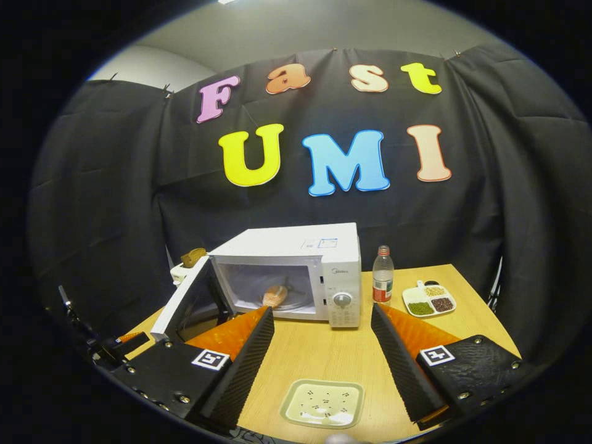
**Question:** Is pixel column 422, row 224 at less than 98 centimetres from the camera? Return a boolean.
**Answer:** True

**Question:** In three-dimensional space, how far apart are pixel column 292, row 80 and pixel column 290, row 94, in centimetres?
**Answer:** 11.6

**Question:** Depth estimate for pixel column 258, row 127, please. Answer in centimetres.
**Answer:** 82.9

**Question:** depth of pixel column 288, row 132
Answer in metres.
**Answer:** 0.811

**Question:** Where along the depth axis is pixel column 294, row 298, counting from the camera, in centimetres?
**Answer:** 55.8

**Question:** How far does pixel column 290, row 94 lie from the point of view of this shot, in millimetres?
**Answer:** 769

